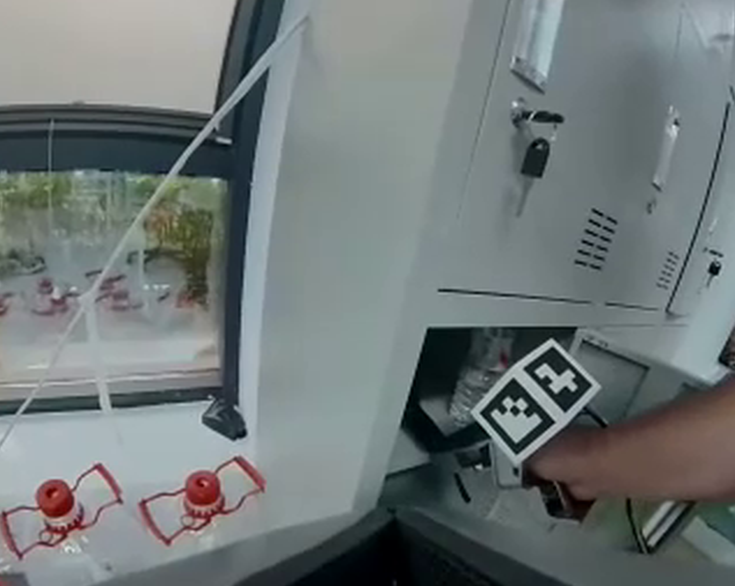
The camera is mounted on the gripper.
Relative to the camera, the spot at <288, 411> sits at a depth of 0.506 meters.
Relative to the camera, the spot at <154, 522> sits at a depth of 0.485 meters.
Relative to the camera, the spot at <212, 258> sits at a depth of 0.978 meters.
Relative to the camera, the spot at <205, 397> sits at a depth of 0.979 meters.
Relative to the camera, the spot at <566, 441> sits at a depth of 0.262 meters.
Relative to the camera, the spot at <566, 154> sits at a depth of 0.281 meters.
